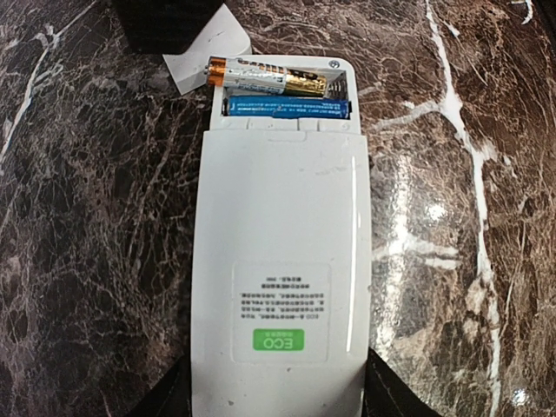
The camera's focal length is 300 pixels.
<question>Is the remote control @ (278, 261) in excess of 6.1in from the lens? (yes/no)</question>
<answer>No</answer>
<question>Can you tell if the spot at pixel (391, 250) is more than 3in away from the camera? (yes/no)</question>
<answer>Yes</answer>
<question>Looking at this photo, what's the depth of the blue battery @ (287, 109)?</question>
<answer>About 4in</answer>
